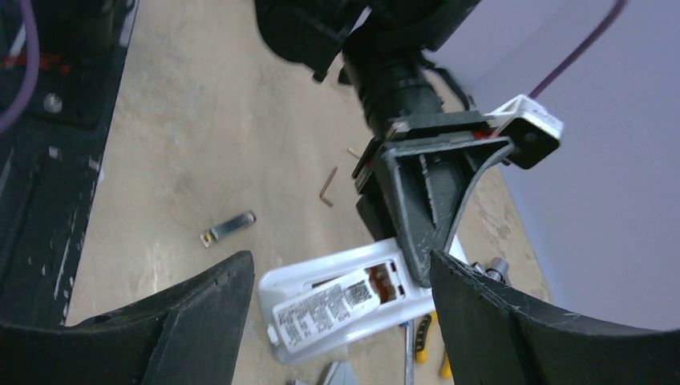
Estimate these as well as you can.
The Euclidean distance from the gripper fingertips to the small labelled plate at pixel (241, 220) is 23.7 centimetres.
